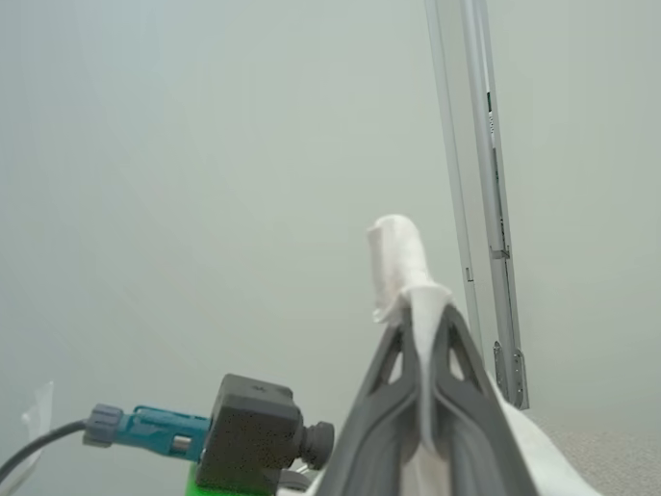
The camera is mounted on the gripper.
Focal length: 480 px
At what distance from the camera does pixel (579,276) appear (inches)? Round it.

I'd estimate 35 inches.

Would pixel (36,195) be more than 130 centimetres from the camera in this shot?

No.

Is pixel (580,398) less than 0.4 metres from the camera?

No.

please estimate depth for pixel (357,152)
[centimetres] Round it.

I'd say 99 centimetres.

